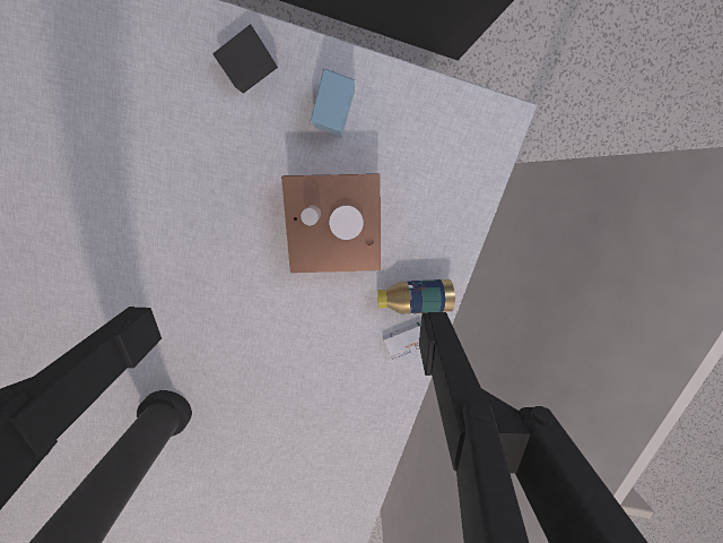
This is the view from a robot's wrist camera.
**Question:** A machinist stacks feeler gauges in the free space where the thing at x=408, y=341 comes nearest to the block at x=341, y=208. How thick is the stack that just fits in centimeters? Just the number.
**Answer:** 13.4

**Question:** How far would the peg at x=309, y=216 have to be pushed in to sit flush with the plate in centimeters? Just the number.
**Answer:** 4.0

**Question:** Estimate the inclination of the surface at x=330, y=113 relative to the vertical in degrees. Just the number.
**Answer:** 90

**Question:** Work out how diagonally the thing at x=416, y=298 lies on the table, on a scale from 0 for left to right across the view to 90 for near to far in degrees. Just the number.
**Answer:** 2

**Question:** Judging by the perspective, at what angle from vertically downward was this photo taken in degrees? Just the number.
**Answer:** 17

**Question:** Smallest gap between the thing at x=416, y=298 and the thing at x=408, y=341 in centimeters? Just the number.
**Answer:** 3.2

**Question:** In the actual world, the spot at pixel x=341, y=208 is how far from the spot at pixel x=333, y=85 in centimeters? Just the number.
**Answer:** 14.8

